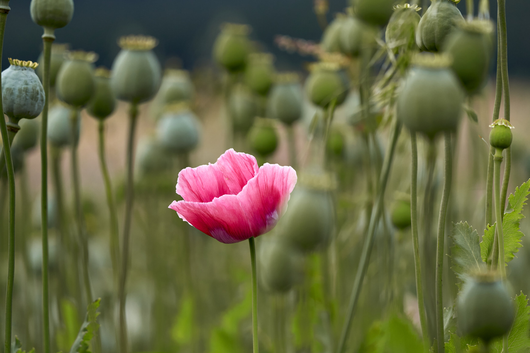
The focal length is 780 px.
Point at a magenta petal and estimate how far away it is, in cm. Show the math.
Location: (216, 218)
Endpoints: (171, 204), (249, 228)
Apparent span = √((249 − 171)² + (228 − 204)²) = 82 px
Real span ≈ 5.7 cm
Distance from the camera = focal length × real span / apparent span = 780 × 5.7 / 82 = 54.2 cm
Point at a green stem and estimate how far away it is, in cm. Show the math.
Location: (416, 240)
Endpoints: (412, 132), (426, 349)
Apparent span = √((426 − 412)² + (349 − 132)²) = 217 px
Real span ≈ 16.5 cm
Distance from the camera = focal length × real span / apparent span = 780 × 16.5 / 217 = 59.3 cm
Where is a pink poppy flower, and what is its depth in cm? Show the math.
Location: (233, 196)
Endpoints: (169, 206), (292, 190)
Apparent span = √((292 − 169)² + (206 − 190)²) = 124 px
Real span ≈ 8.8 cm
Distance from the camera = focal length × real span / apparent span = 780 × 8.8 / 124 = 55.4 cm
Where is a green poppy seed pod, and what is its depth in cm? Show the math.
Location: (430, 96)
Endpoints: (428, 136), (432, 55)
Apparent span = √((432 − 428)² + (136 − 55)²) = 81 px
Real span ≈ 4.9 cm
Distance from the camera = focal length × real span / apparent span = 780 × 4.9 / 81 = 47.2 cm
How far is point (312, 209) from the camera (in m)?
0.675
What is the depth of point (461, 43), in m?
0.474
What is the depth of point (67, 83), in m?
0.765
